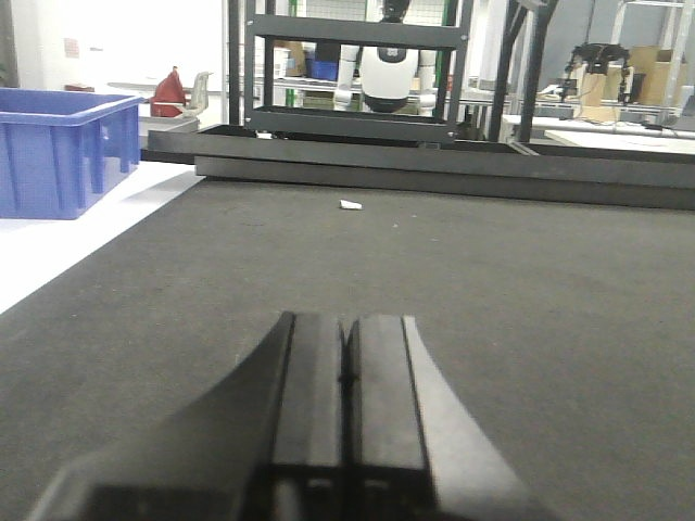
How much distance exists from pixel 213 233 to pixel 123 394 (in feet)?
1.179

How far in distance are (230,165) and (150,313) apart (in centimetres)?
54.3

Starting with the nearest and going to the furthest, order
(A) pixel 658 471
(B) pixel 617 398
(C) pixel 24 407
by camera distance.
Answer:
(A) pixel 658 471, (C) pixel 24 407, (B) pixel 617 398

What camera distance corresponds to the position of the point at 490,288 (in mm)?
581

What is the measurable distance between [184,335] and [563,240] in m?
0.548

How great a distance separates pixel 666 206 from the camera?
37.55 inches

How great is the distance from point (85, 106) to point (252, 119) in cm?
64.2

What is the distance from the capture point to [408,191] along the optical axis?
97.8 cm

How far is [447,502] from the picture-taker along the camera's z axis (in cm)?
6.5

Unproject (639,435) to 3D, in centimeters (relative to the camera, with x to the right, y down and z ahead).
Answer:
(20.1, 13.2, 35.7)

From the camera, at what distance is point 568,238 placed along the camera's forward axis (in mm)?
770

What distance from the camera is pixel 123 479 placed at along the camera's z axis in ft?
0.200

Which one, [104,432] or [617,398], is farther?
[617,398]

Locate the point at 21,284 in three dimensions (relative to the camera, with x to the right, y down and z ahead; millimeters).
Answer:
(-316, 49, 543)

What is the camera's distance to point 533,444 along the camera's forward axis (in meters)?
0.342

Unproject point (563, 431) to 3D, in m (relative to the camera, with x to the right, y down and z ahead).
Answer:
(0.150, 0.129, 0.356)

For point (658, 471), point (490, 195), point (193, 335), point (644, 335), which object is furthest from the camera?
point (490, 195)

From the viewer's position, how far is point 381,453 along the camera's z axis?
0.075m

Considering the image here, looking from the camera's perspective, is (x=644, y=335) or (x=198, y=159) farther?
(x=198, y=159)

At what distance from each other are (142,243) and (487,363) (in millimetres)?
445

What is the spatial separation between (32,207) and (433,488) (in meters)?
0.851

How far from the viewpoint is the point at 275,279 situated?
574 millimetres

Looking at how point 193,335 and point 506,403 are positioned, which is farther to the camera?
point 193,335
